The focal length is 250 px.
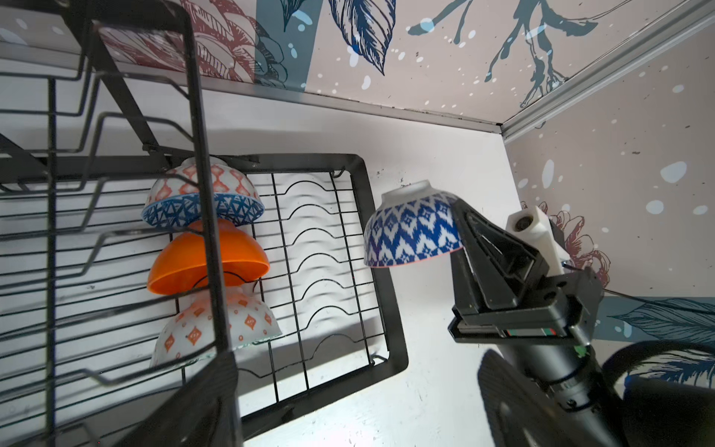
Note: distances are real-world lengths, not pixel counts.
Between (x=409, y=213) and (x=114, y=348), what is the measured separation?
0.340 m

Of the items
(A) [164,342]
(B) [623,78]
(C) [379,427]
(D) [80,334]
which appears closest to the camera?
(A) [164,342]

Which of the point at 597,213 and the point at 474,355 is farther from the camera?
the point at 597,213

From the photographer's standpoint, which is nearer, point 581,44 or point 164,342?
point 164,342

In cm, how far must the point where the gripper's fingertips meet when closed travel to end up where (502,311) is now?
13.3

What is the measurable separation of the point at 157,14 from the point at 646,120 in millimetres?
735

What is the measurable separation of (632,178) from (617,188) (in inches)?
1.07

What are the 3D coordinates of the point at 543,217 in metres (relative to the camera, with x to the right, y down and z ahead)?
(0.184, 0.000, 0.247)

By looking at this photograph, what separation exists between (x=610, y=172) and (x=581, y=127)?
0.111m

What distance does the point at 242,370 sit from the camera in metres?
0.311

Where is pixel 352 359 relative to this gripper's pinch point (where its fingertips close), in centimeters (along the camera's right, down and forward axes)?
(-0.5, 14.3, 27.5)

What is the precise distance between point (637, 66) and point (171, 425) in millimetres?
783

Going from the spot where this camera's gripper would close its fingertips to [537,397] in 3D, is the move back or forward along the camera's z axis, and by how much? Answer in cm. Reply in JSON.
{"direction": "back", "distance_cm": 2.5}

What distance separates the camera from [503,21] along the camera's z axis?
413 mm

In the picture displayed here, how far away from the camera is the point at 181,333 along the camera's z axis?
0.698 ft

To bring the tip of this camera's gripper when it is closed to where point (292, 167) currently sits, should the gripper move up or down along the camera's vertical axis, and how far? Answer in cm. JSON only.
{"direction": "up", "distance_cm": 12.0}

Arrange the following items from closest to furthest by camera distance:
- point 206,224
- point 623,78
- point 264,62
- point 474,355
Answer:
1. point 206,224
2. point 264,62
3. point 474,355
4. point 623,78

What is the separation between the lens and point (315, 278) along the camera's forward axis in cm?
37.3

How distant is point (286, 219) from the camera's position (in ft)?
1.173

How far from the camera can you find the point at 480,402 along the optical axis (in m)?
0.438

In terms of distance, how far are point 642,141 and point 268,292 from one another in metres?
0.714

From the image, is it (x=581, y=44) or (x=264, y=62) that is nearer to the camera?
(x=264, y=62)

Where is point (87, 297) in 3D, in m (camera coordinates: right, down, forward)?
(-0.292, 0.081, 0.273)

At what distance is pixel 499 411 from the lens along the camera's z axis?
8.2 centimetres

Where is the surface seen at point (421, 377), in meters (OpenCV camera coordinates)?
(0.106, 0.241, 0.406)

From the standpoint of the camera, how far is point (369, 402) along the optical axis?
1.199ft

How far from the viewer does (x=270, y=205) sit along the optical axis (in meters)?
0.355
